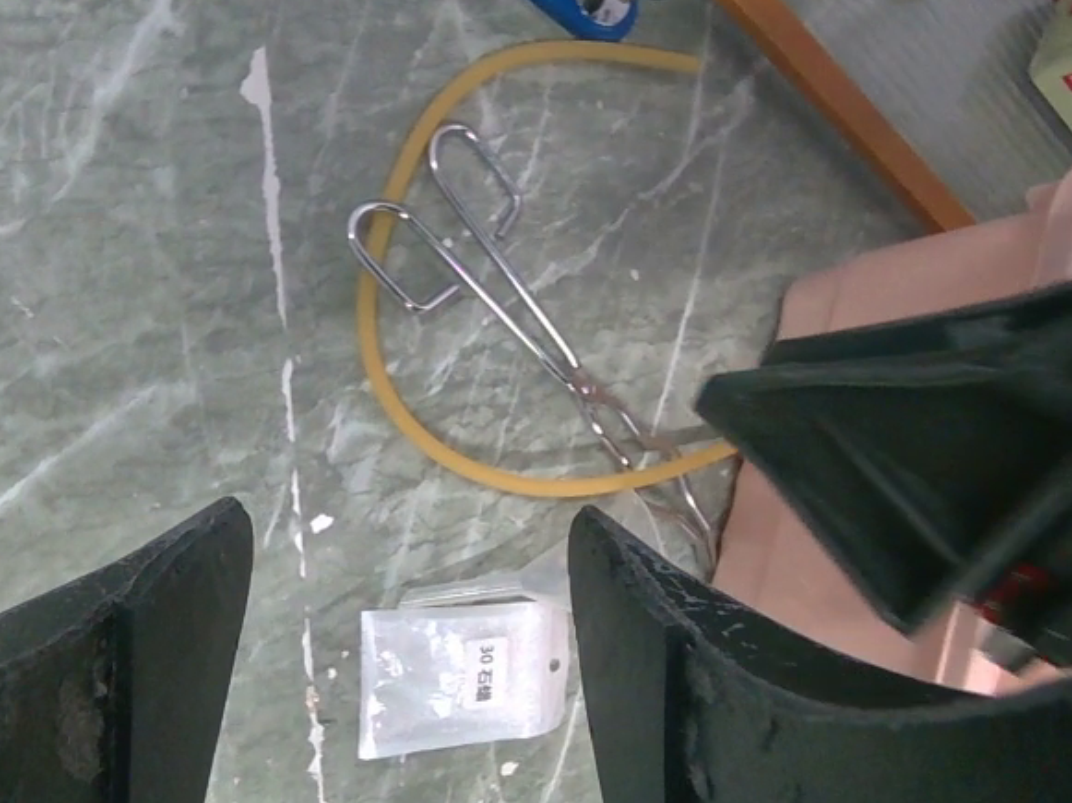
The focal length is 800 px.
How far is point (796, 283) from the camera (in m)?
0.393
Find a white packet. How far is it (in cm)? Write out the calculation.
Pixel: (462, 663)
Edges: (459, 608), (467, 742)
Span in pixels = sqrt((467 - 459)**2 + (742 - 608)**2) = 134 px
Physical span ~ 5.7 cm
Depth = focal length * physical span / span in pixels = 800 * 5.7 / 134 = 34.0 cm
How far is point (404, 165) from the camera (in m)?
0.312
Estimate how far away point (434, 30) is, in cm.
31.3
